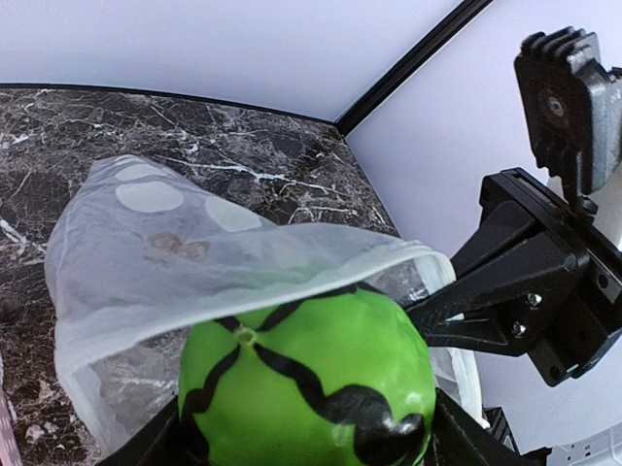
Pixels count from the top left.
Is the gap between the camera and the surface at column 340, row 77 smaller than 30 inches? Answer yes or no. yes
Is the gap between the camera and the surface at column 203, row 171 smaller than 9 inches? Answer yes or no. no
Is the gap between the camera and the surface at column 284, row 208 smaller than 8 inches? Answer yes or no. no
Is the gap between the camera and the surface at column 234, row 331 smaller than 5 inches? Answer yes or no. yes
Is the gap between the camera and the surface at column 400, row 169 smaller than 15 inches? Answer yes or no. no
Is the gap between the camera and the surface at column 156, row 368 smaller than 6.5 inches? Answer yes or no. no
